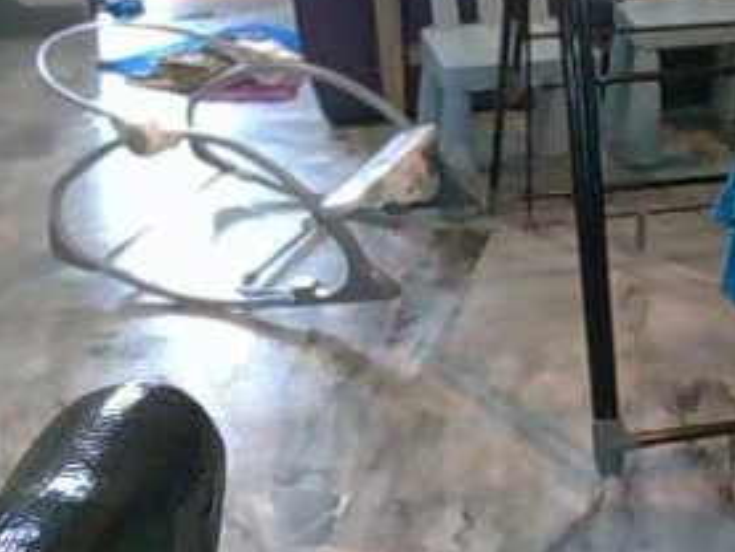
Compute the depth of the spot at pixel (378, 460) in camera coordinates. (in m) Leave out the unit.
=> 1.351
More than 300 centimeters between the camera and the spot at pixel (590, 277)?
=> no
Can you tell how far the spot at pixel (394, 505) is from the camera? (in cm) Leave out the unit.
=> 126.8
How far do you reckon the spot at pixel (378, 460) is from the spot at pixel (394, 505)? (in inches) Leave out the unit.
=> 3.7
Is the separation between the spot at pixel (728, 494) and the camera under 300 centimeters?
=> yes
